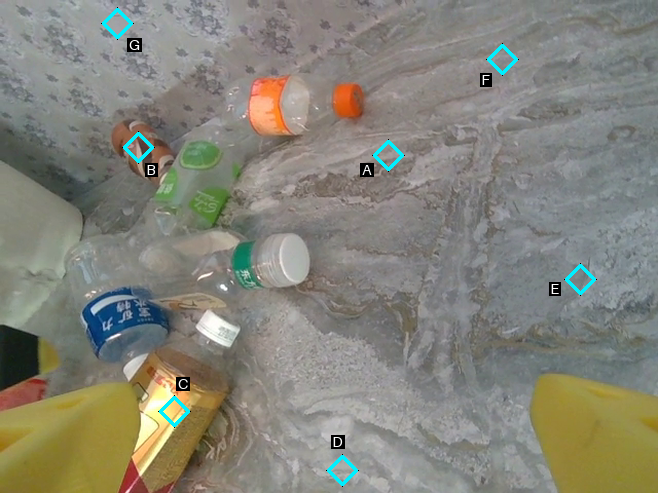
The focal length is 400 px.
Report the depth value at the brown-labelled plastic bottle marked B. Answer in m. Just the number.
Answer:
0.503
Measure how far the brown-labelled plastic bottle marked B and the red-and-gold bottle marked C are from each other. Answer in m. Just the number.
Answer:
0.360
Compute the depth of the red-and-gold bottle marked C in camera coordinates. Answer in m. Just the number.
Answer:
0.269
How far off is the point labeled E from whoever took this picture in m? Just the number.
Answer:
0.223
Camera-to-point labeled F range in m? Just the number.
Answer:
0.329
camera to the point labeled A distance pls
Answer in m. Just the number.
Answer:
0.345
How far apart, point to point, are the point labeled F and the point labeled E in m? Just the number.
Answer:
0.203
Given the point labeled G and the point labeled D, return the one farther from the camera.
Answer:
point labeled G
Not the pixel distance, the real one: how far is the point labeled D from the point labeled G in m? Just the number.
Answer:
0.532
